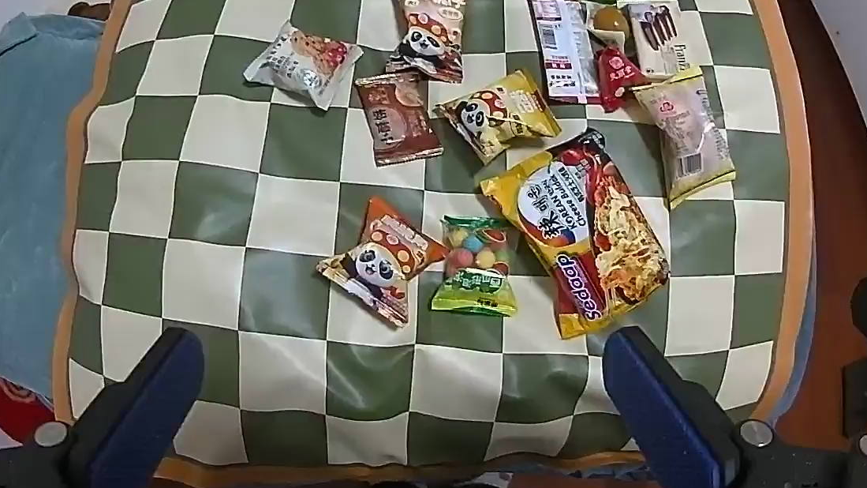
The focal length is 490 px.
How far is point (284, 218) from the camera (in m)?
0.43
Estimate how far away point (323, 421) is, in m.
0.40
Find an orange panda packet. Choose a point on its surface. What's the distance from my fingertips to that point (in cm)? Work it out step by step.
Where the fingertips would meet: pixel (401, 312), depth ≈ 13.1 cm
Orange panda packet: pixel (391, 252), depth ≈ 39.0 cm
Forward = object depth − fingertip depth = 39.0 − 13.1 = 25.9 cm
Right of the fingertips ≈ -0.9 cm
Down from the fingertips ≈ 1.9 cm
Distance = √(forward² + right² + down²) = √(25.9² + (-0.9)² + 1.9²) = 26.0 cm
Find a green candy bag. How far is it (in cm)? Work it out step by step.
Location: (479, 245)
Opposite edges: (473, 313), (482, 218)
Size in the image = √((482 − 473)² + (313 − 218)²) = 95 px
Real size ≈ 8.5 cm
Depth = focal length × real size / size in the image = 490 × 8.5 / 95 = 43.8 cm
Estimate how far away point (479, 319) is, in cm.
40.4
